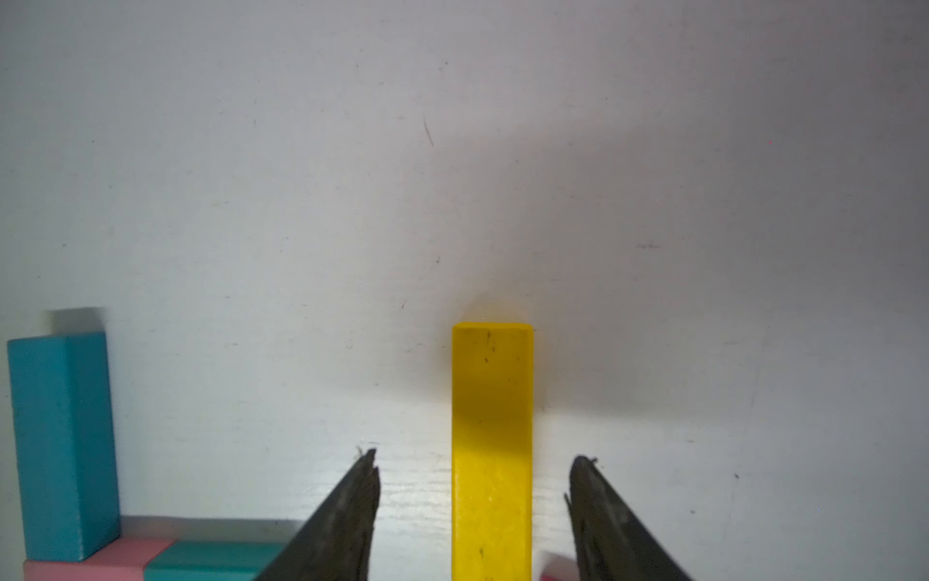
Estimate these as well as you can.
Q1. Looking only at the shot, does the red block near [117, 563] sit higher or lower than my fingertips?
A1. In the shot, the red block near [117, 563] appears lower than the fingertips.

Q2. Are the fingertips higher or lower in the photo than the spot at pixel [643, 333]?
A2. In the photo, the fingertips appear lower than the spot at pixel [643, 333].

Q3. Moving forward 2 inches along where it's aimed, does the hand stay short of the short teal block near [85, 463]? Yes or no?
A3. No

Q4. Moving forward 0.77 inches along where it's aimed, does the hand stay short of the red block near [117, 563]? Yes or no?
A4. No

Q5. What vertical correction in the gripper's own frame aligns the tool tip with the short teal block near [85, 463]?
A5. You'd move 1.3 inches down.

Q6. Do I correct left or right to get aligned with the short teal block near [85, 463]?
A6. Should be left.

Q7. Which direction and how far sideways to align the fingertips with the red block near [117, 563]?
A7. It comes to 5.8 inches to the left.

